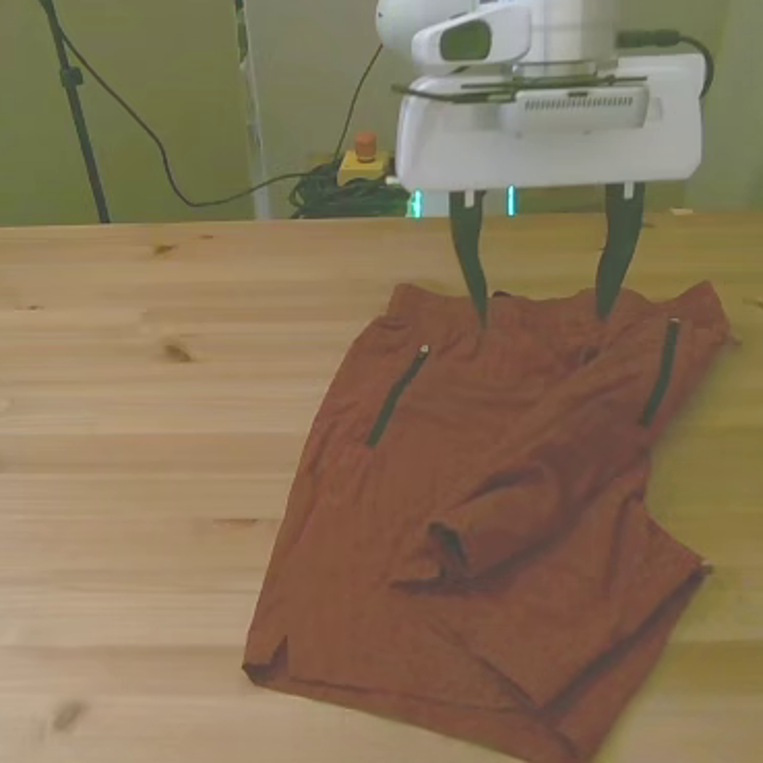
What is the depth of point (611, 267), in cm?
56.0
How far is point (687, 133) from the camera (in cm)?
52.8
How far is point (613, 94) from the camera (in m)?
0.52
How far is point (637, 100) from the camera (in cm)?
52.4
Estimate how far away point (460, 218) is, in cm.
55.1
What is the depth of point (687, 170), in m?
0.54
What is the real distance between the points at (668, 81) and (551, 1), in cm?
10.1
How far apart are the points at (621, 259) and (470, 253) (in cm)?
10.4
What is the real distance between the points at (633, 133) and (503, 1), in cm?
12.2
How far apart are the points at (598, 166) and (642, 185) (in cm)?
3.6
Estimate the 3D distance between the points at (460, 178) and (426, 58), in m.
0.08
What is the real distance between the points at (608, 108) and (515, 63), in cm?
7.6
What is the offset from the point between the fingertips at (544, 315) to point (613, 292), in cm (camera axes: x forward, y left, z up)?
-1.5, -4.3, 1.6
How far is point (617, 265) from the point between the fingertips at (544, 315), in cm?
6.0
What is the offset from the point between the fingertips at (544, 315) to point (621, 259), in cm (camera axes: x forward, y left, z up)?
-2.2, -4.7, 3.9
